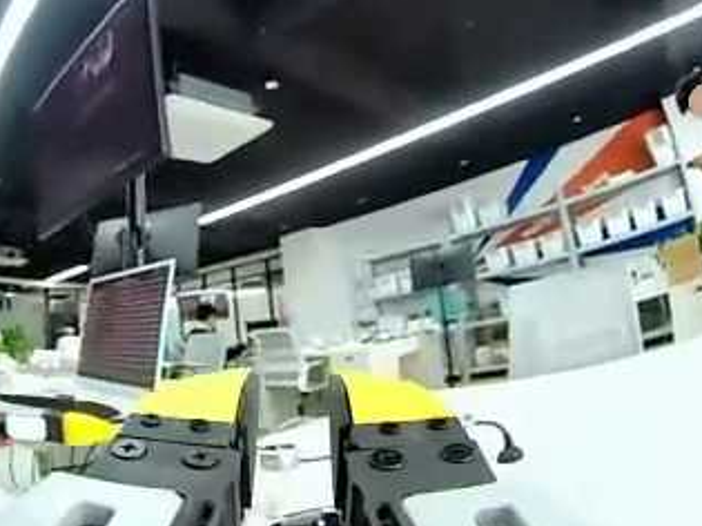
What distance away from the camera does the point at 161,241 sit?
2.161 metres

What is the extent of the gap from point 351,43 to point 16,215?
4636 millimetres

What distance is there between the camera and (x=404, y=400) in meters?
0.100

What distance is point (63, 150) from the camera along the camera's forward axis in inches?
34.46

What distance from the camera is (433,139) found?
198.58 inches

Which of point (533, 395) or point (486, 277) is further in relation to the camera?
point (486, 277)

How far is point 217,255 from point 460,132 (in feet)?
11.726

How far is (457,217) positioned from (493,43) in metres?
2.773

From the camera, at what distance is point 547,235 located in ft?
17.292

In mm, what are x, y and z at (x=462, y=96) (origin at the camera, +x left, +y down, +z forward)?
(-1149, -1618, 4415)

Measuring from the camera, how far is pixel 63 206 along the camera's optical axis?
2.911 ft

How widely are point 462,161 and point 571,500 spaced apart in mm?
5594

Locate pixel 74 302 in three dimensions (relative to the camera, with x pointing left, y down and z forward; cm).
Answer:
(368.1, 68.3, 559.3)

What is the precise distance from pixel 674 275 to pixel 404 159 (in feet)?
11.595

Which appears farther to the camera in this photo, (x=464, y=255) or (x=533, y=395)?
(x=464, y=255)

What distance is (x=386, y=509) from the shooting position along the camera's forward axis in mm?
72

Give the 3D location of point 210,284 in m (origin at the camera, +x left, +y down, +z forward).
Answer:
(1.900, 0.327, 6.250)

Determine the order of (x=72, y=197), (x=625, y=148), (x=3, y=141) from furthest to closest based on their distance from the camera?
(x=625, y=148) > (x=3, y=141) > (x=72, y=197)

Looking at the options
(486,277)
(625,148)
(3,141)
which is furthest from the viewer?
(486,277)

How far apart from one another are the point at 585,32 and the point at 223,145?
348.0cm

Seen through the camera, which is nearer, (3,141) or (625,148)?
(3,141)

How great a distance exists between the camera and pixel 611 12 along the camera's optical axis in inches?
127.97

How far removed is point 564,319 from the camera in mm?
1462
